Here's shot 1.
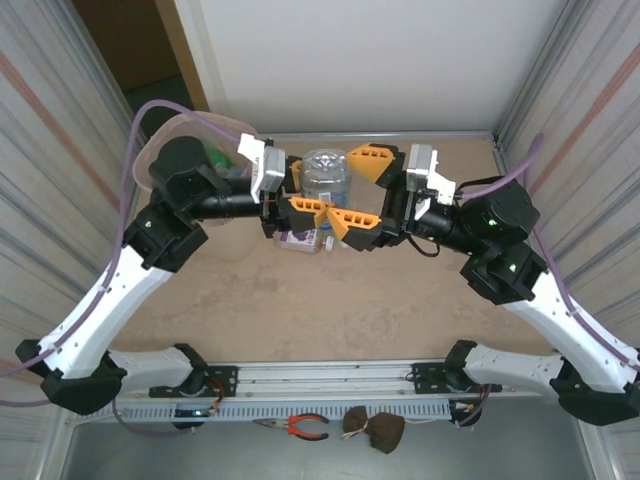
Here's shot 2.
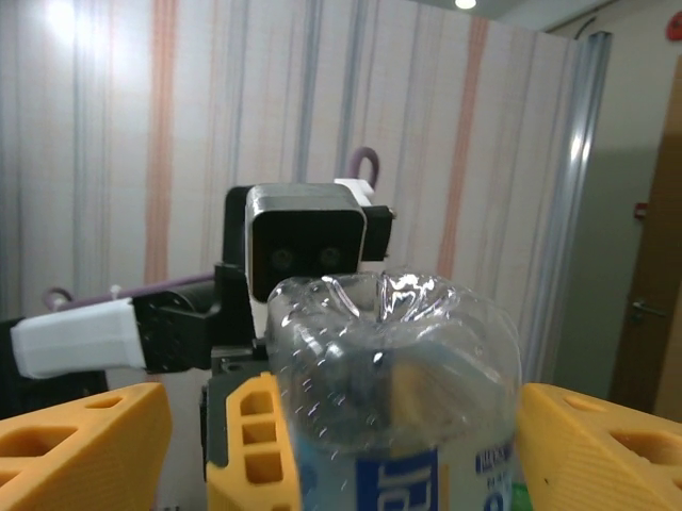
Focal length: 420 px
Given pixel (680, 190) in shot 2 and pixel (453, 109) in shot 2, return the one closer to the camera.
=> Pixel (453, 109) in shot 2.
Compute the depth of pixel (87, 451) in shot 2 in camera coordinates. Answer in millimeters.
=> Approximately 66 millimetres.
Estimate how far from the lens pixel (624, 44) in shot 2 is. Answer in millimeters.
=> Approximately 2412 millimetres.
